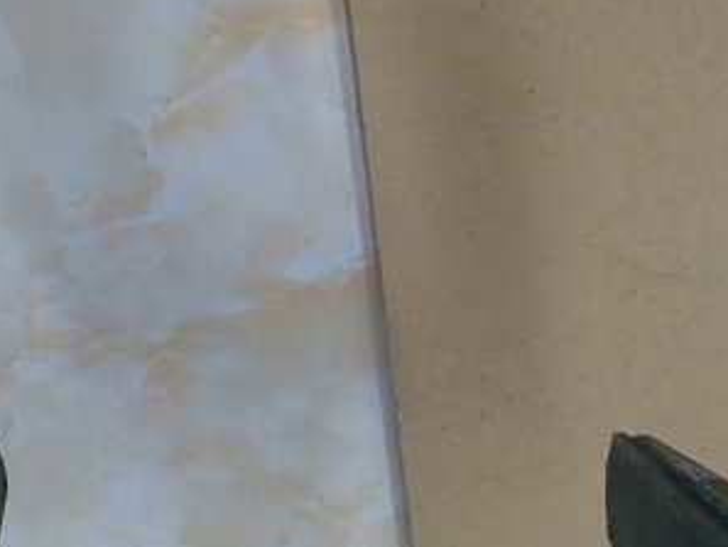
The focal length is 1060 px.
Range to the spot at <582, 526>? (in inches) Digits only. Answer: 8.3
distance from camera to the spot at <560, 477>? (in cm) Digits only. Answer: 20.7
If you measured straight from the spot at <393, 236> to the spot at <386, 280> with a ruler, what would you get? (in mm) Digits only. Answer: 8
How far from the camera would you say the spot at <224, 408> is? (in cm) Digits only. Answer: 20.0
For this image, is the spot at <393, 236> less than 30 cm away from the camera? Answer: Yes
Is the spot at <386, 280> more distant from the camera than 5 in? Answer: Yes
